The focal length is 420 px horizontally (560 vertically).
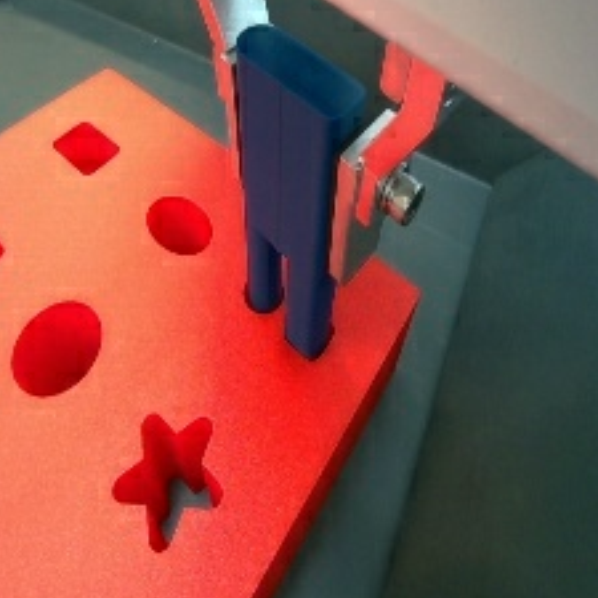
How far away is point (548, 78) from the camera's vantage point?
6.3 cm

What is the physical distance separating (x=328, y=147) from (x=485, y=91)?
0.155 feet

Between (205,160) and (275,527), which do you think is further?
(205,160)

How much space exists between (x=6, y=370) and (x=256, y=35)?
140mm

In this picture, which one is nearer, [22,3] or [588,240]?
[588,240]

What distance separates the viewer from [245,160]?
0.140 metres

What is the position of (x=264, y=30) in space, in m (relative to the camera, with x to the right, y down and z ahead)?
(-0.010, -0.061, 0.123)

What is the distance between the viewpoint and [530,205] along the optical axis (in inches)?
10.03

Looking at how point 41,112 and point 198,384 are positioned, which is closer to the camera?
point 198,384

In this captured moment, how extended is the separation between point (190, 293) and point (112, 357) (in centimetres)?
3.9

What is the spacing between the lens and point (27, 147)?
0.219m

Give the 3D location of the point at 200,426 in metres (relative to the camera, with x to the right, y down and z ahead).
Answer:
(-0.039, 0.038, 0.164)

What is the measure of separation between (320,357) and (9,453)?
123 mm

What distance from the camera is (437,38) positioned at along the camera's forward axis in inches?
2.82

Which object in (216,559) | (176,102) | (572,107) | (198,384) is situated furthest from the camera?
(176,102)

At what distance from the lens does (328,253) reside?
0.139 meters

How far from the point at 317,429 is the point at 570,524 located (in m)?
0.087

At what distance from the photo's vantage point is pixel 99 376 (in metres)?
0.167

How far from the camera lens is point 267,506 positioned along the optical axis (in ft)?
0.486

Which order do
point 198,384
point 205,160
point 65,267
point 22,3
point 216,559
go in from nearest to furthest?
point 216,559 < point 198,384 < point 65,267 < point 205,160 < point 22,3

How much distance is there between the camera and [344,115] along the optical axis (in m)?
0.107

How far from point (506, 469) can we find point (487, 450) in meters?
0.011

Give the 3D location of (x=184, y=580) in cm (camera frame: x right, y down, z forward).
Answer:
(-3.7, 6.9, 13.4)
